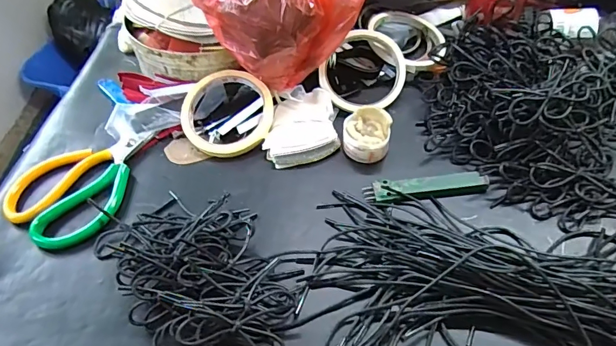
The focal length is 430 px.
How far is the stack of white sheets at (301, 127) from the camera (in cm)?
43.9
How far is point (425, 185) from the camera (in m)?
0.383
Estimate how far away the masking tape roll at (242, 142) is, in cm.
44.2
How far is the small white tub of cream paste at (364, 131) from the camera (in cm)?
41.8
